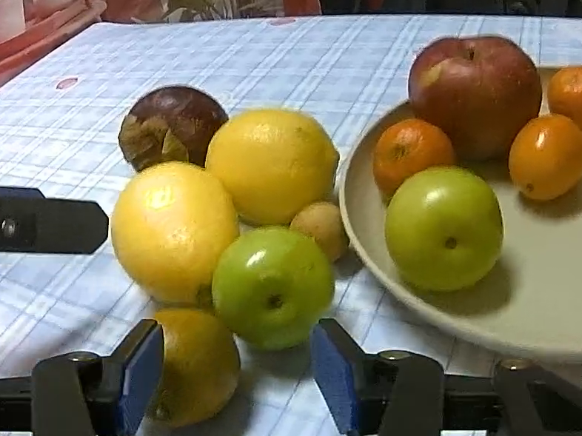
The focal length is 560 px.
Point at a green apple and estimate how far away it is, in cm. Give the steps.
Position in the image: (273, 286)
Endpoints: (235, 333), (310, 237)
Size in pixels = sqrt((310 - 235)^2 + (333 - 237)^2) = 122 px
True size: about 4.3 cm
Distance from the camera = focal length * true size / size in pixels = 560 * 4.3 / 122 = 19.7 cm
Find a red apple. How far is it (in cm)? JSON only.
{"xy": [475, 96], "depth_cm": 22.2}
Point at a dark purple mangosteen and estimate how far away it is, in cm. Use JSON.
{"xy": [173, 137], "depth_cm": 27.4}
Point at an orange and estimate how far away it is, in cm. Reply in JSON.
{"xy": [198, 377], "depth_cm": 17.3}
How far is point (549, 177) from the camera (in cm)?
20.2
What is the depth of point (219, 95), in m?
0.406
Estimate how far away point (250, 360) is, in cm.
20.6
